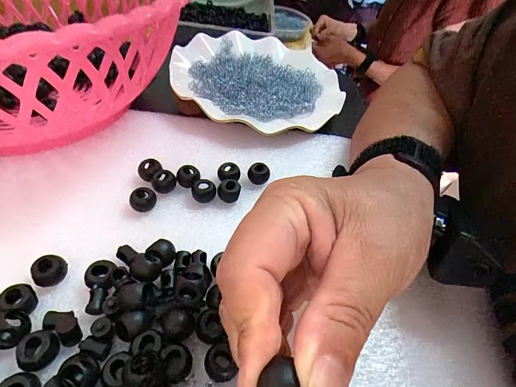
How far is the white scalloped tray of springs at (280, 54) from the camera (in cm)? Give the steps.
Endpoints: (169, 59), (343, 103)
True span ≈ 19.8 cm
Span in the image = √((343 - 169)² + (103 - 59)²) = 179 px
Focal length ≈ 310 px
Depth = focal length · true span / span in the image = 310 · 19.8 / 179 = 34.3 cm
